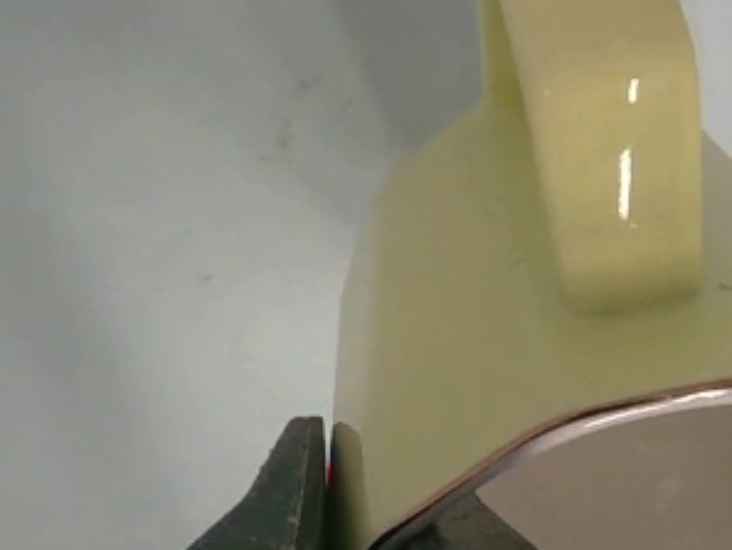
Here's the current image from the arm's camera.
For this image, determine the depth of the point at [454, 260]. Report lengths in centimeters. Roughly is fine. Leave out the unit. 13
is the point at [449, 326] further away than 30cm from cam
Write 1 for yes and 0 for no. 0
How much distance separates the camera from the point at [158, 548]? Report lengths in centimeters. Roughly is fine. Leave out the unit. 26
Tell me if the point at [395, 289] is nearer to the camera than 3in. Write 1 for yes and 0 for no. 0
